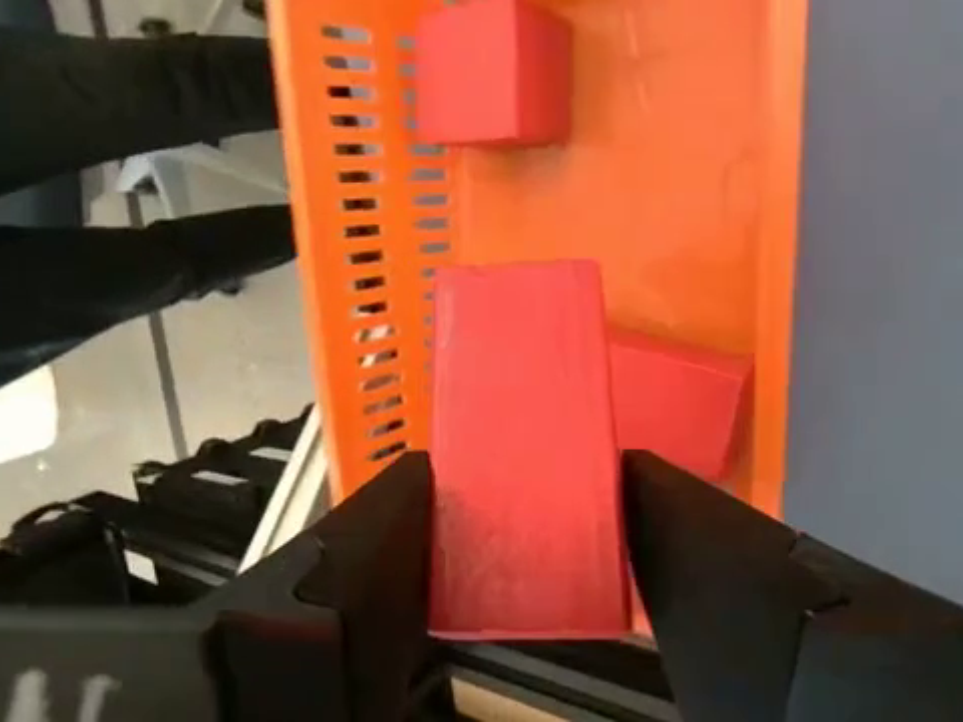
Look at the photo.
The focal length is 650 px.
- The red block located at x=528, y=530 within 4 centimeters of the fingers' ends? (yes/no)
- Yes
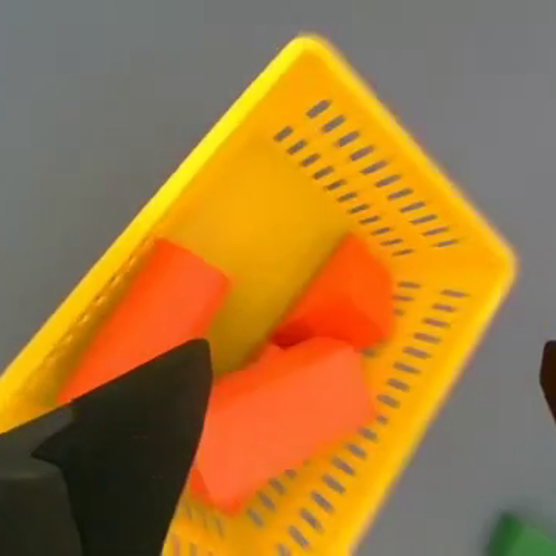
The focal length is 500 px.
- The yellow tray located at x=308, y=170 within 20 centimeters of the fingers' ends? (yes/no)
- Yes
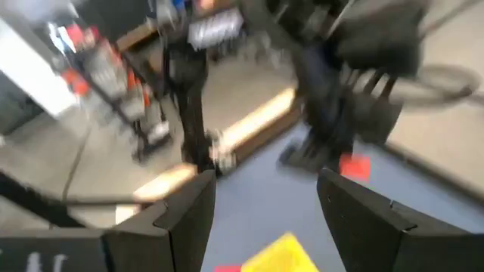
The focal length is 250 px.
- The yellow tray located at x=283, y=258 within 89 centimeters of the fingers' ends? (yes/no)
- Yes
